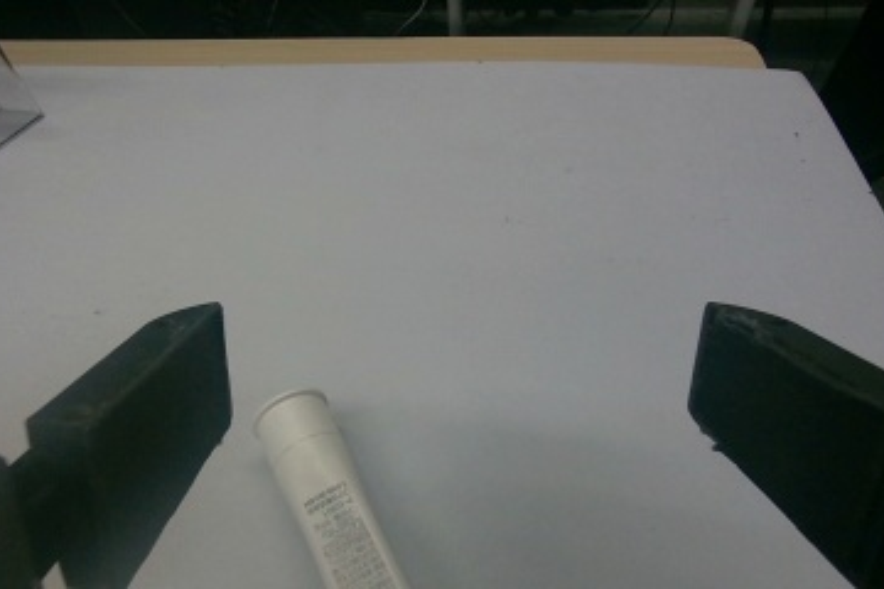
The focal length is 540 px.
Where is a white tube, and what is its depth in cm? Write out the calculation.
Location: (295, 430)
Edges: (295, 512), (358, 484)
Apparent span = sqrt((358 - 295)^2 + (512 - 484)^2) = 69 px
True span: about 1.9 cm
Depth = focal length * true span / apparent span = 540 * 1.9 / 69 = 14.9 cm
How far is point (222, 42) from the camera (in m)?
0.498
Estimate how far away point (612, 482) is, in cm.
17.0
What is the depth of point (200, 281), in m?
0.252
